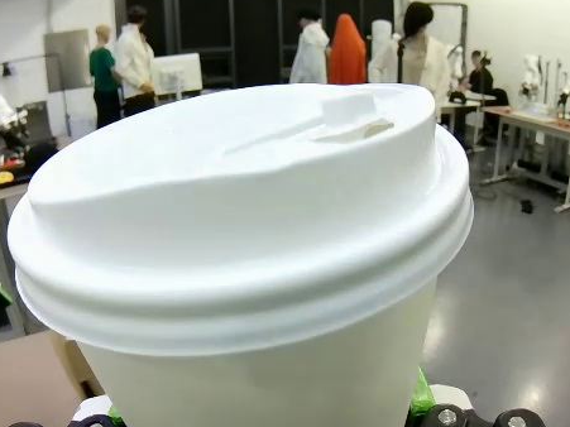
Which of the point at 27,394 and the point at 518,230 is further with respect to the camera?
the point at 518,230

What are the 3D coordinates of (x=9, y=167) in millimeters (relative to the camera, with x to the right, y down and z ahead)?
(-1382, -248, 2027)

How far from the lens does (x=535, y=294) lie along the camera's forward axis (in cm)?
262.6

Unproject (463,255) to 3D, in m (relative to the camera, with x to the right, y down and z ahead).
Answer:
(1.290, 0.294, 3.152)

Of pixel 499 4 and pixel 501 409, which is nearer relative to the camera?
pixel 501 409

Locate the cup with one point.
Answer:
[268,401]

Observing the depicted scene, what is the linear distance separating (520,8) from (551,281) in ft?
14.988

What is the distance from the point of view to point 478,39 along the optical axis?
6.169 m

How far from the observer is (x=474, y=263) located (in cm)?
302.4

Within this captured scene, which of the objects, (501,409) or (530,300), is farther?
(530,300)

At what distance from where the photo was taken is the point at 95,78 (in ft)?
14.467

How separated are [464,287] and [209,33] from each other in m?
5.013

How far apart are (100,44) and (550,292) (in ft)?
15.309

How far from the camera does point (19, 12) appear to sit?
490.1 centimetres

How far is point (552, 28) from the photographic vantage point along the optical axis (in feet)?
16.893

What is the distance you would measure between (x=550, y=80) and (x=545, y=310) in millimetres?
3552

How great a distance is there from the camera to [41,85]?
5.351 m

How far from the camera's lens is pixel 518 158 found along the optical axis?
4.906 meters
